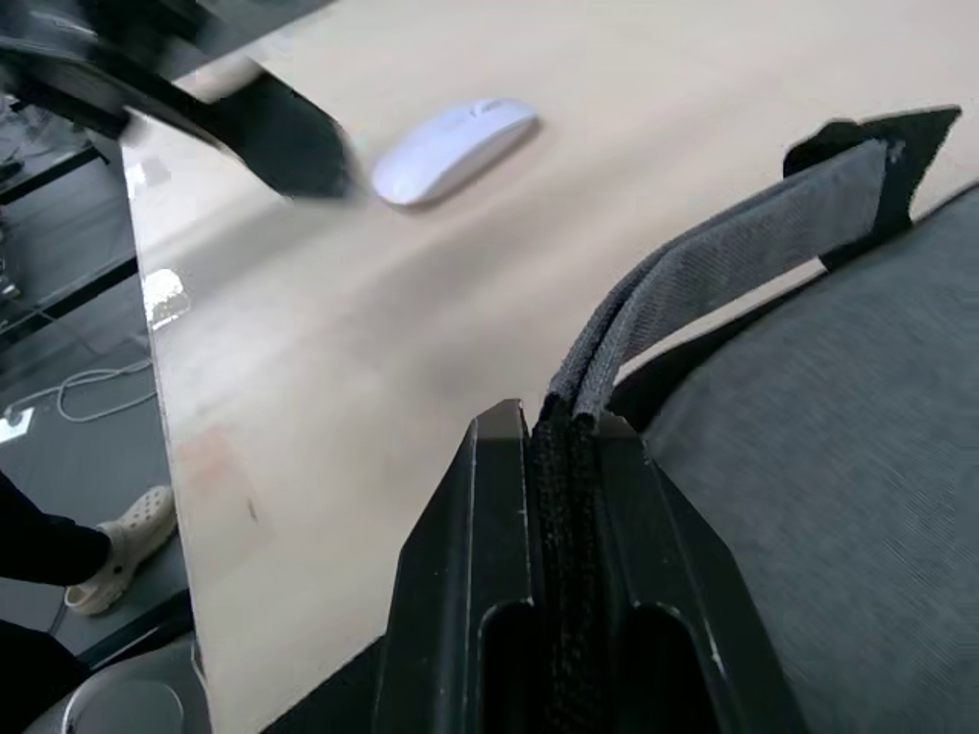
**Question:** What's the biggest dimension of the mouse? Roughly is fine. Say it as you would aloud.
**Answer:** One hundred four millimetres.

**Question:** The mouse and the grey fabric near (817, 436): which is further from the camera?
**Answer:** The mouse.

